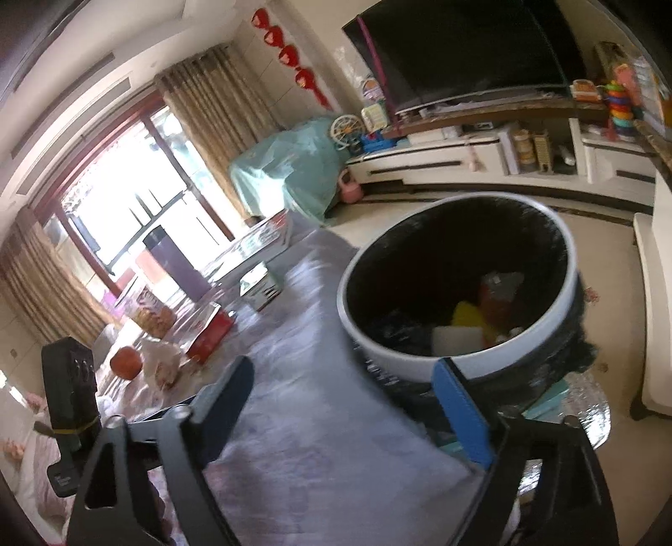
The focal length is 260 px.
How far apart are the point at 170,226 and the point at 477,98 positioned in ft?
10.26

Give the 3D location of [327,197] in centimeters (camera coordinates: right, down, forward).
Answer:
(-8.9, -57.0, 155.8)

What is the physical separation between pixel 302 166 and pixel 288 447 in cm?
158.7

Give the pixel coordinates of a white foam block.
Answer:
[456,340]

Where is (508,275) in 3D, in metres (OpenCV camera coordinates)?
(0.166, -0.013, 0.219)

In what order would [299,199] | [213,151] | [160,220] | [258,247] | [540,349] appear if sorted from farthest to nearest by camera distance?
[160,220] → [213,151] → [299,199] → [258,247] → [540,349]

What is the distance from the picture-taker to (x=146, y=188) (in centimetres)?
219.2

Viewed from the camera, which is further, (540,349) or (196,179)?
(196,179)

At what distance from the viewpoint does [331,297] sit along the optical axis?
0.24 meters

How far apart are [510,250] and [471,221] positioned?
47mm

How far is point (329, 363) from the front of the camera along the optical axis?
18.2 centimetres

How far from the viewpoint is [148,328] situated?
0.43 metres

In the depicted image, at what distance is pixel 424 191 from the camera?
4.216ft

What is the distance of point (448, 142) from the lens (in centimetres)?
95.3

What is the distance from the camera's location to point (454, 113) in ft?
2.84

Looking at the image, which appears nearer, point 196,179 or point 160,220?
point 196,179

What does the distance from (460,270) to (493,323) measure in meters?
0.07

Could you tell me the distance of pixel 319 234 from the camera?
380mm
